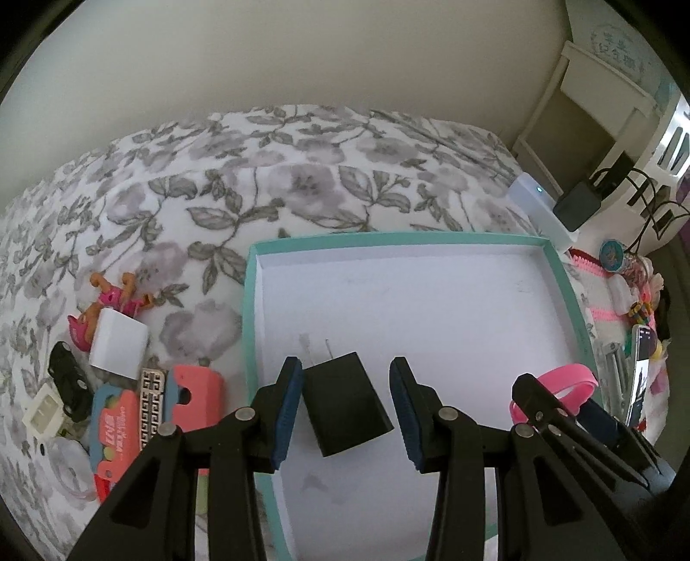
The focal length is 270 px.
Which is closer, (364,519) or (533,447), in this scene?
(533,447)

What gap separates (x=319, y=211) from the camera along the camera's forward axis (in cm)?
22.3

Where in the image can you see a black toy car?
(69, 380)

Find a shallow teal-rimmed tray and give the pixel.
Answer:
[249, 302]

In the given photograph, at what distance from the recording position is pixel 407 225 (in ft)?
0.75

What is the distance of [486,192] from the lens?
26.9cm

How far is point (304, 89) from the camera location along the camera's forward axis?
0.31 m

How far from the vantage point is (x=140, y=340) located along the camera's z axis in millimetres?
143

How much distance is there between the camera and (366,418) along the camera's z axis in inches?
5.05

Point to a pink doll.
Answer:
[108,302]

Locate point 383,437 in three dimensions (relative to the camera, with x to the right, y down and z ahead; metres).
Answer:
(0.025, 0.089, 0.150)

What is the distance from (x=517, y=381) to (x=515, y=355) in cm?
7.1

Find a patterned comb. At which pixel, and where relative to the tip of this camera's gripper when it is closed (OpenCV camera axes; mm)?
[152, 397], offset (-124, 31, -1)

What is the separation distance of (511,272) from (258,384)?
0.23m

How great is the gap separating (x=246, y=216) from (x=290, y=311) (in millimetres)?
99

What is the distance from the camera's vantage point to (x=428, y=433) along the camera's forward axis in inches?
2.84

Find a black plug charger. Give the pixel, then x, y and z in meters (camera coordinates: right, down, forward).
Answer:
(345, 406), at (0.001, 0.057, 0.131)

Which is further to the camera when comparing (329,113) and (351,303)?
(329,113)

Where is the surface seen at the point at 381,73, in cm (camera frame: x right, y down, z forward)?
(5.7, -34.3, 29.8)

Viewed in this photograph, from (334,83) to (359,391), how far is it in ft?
1.36

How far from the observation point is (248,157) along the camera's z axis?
246mm

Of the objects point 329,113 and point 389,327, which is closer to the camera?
point 389,327

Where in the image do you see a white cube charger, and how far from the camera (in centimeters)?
(118,345), 12.5 centimeters
